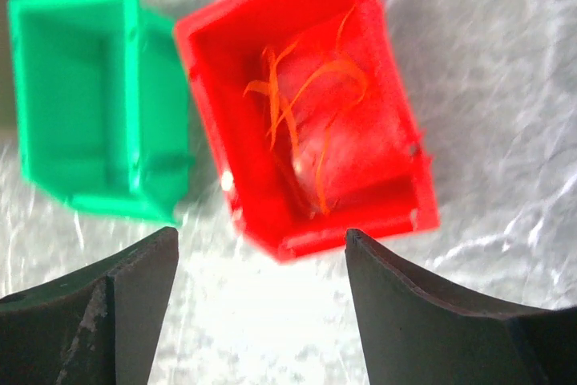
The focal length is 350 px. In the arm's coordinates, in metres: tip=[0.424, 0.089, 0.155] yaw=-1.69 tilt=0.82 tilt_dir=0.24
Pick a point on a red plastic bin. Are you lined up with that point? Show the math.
Red plastic bin: pixel (340, 182)
Where the gripper would land if it went straight down: (327, 195)
Gap right in the image ≈ 0.010 m
Gap up in the image ≈ 0.011 m
Image right, in the arm's axes = (cos(yaw), sin(yaw)) = (cos(-1.69), sin(-1.69)) = (-0.119, -0.993)
Image up, in the arm's axes = (-sin(yaw), cos(yaw)) = (0.993, -0.119)
Move = gap right · image right + gap up · image up = 0.010 · (-0.119, -0.993) + 0.011 · (0.993, -0.119) = (0.010, -0.011) m
New position = tip + move = (0.424, 0.089) + (0.010, -0.011) = (0.434, 0.078) m
Distance to move = √(0.010² + (-0.011)²) = 0.015 m
Lined up (within 0.02 m)? 0.015 < 0.02, so yes
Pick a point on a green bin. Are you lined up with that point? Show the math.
Green bin: pixel (100, 79)
Where the gripper would land if it went straight down: (327, 195)
Gap right in the image ≈ -0.222 m
Gap up in the image ≈ 0.104 m
Image right, in the arm's axes = (cos(yaw), sin(yaw)) = (cos(-1.69), sin(-1.69)) = (-0.119, -0.993)
Image up, in the arm's axes = (-sin(yaw), cos(yaw)) = (0.993, -0.119)
Move = gap right · image right + gap up · image up = -0.222 · (-0.119, -0.993) + 0.104 · (0.993, -0.119) = (0.130, 0.208) m
New position = tip + move = (0.424, 0.089) + (0.130, 0.208) = (0.554, 0.297) m
Distance to move = √(0.130² + 0.208²) = 0.245 m
Lined up (within 0.02 m)? 0.245 ≥ 0.02, so no
